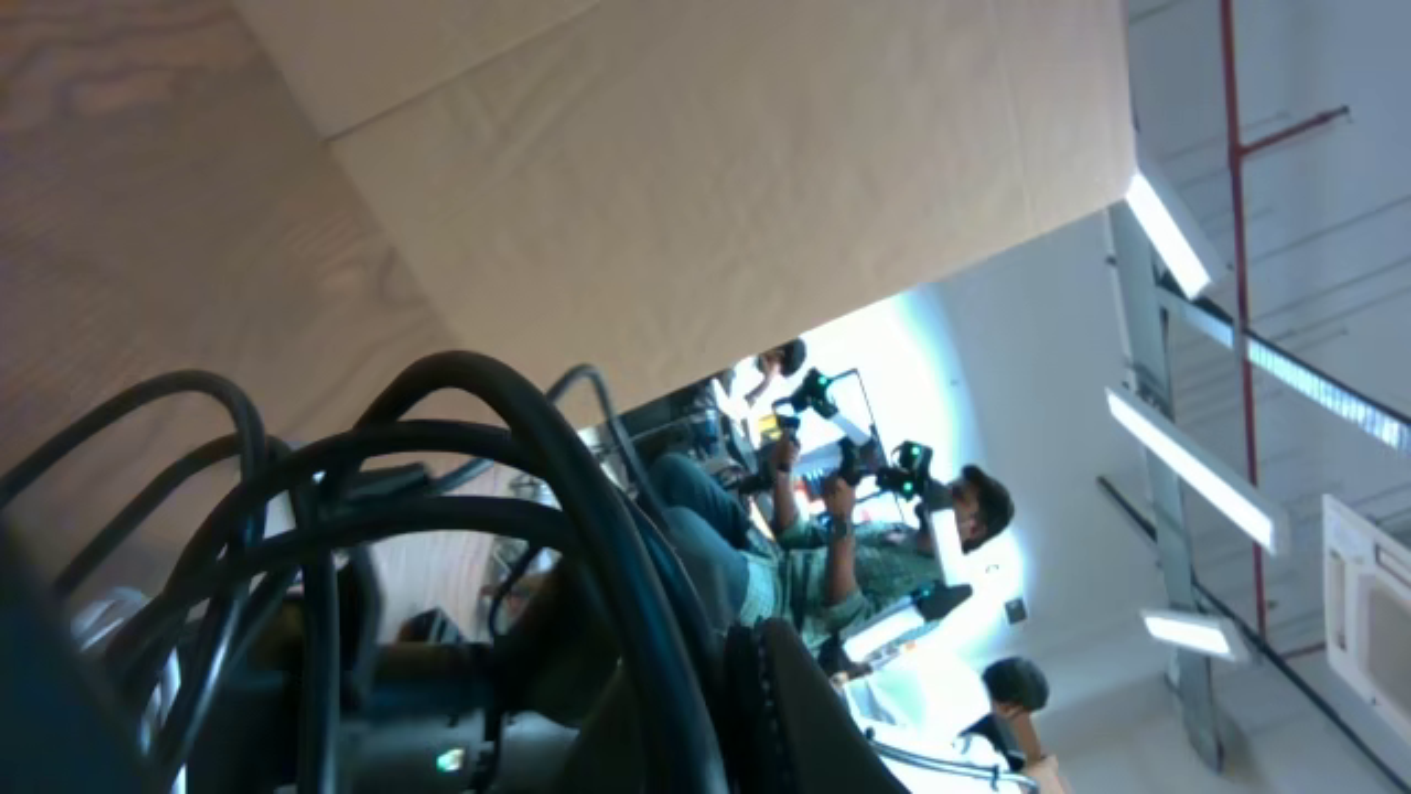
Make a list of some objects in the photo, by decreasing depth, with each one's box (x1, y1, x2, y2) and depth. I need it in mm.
1. fluorescent ceiling light: [1142, 611, 1250, 662]; 3818 mm
2. fluorescent ceiling light: [1107, 388, 1288, 554]; 2969 mm
3. fluorescent ceiling light: [1124, 146, 1221, 298]; 2751 mm
4. brown cardboard box: [240, 0, 1133, 406]; 765 mm

